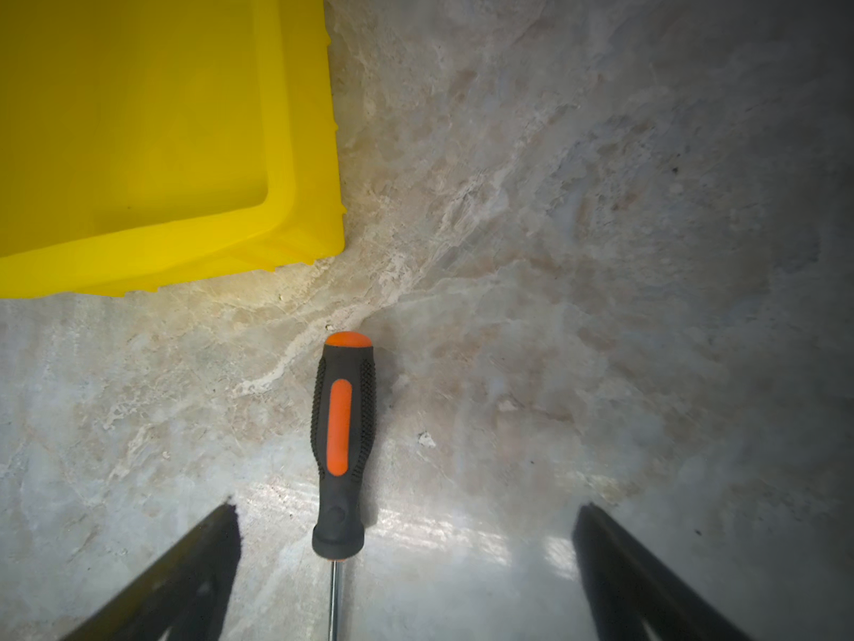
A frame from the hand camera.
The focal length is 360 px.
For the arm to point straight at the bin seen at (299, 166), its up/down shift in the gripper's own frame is 7.5 centimeters up.
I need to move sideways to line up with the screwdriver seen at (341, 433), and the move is 3.2 centimeters to the left.
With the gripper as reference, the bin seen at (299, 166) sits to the left.
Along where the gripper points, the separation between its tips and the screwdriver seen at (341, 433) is 6.2 centimeters.
